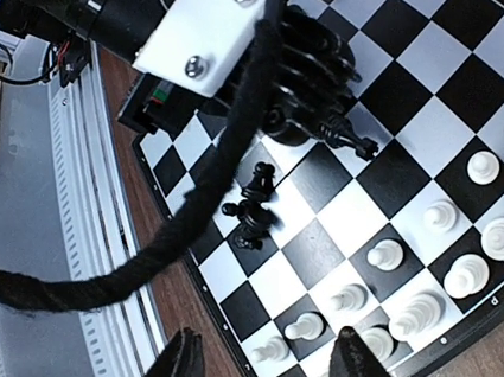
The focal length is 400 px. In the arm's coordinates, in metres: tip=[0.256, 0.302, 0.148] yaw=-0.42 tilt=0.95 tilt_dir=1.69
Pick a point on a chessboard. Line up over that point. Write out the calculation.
Chessboard: pixel (454, 50)
Spot straight below the gripper: (402, 302)
Offset right in the image ~ 0.047 m
Offset up in the image ~ 0.126 m
Image right, in the arm's axes = (cos(yaw), sin(yaw)) = (cos(-0.42), sin(-0.42)) = (0.913, -0.408)
Image up, in the arm's axes = (-sin(yaw), cos(yaw)) = (0.408, 0.913)
Move = offset right * image right + offset up * image up = 0.047 * (0.913, -0.408) + 0.126 * (0.408, 0.913) = (0.094, 0.096) m
Target = tip + move = (0.256, 0.302) + (0.094, 0.096) = (0.350, 0.398) m
Distance to move = sqrt(0.094**2 + 0.096**2) = 0.134 m
Lined up before the move (within 0.02 m)? 0.134 >= 0.02, so no
